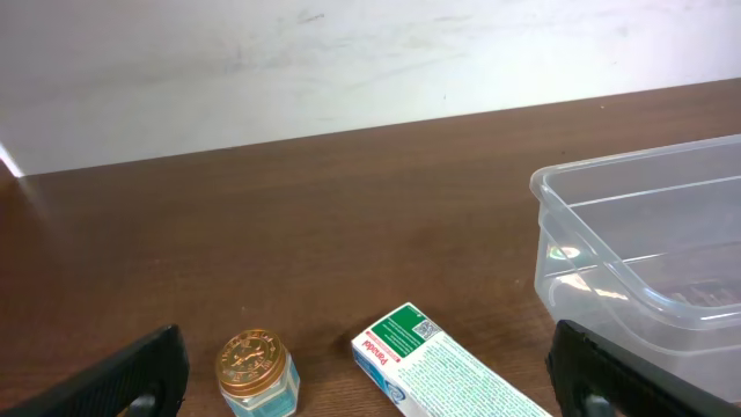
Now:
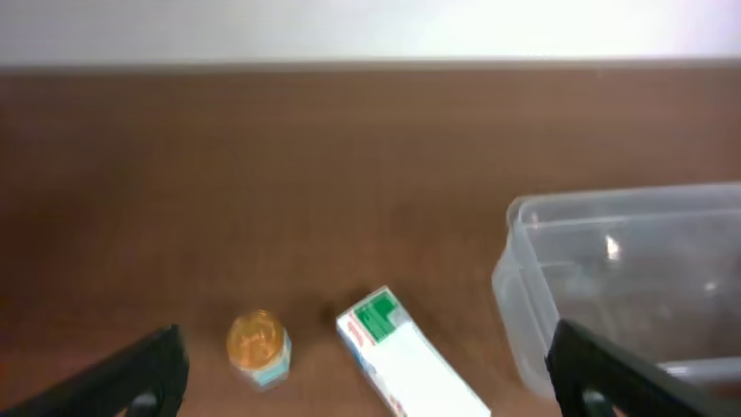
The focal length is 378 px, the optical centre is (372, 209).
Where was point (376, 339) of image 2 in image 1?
[401, 355]
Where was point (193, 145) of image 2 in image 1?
[206, 209]
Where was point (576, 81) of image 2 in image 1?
[579, 114]
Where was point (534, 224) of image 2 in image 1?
[564, 202]
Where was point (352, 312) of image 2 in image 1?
[369, 329]
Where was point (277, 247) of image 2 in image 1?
[286, 285]
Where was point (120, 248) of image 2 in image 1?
[121, 304]
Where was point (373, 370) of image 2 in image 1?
[400, 393]
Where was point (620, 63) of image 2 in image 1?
[619, 96]
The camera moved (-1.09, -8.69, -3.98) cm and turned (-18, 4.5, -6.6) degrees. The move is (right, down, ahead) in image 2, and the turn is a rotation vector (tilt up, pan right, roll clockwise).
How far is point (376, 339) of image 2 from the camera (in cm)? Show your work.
Same point in image 1: (401, 355)
Lens distortion: small
With the camera's turn undone = (401, 355) rotated by (18, -4.5, 6.6) degrees = (361, 230)
Shift in y = 230 − 339 = -109 px
Pixels from centre = 230 − 209 = 21 px
Depth = (focal length × move down − pixels from centre × move ahead) ÷ shift = (378 × (-8.69) − 21 × (-3.98)) ÷ (-109) = (-3284.82 − (-83.58)) ÷ (-109) = -3201.24 ÷ (-109) = 29.4 cm
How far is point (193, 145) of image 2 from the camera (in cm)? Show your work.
Same point in image 1: (206, 209)
Lens distortion: small
With the camera's turn undone = (206, 209) rotated by (18, -4.5, 6.6) degrees = (166, 60)
Shift in y = 60 − 145 = -85 px
Pixels from centre = 60 − 209 = -149 px
Depth = (focal length × move down − pixels from centre × move ahead) ÷ shift = (378 × (-8.69) − (-149) × (-3.98)) ÷ (-85) = (-3284.82 − 593.02) ÷ (-85) = -3877.84 ÷ (-85) = 45.6 cm
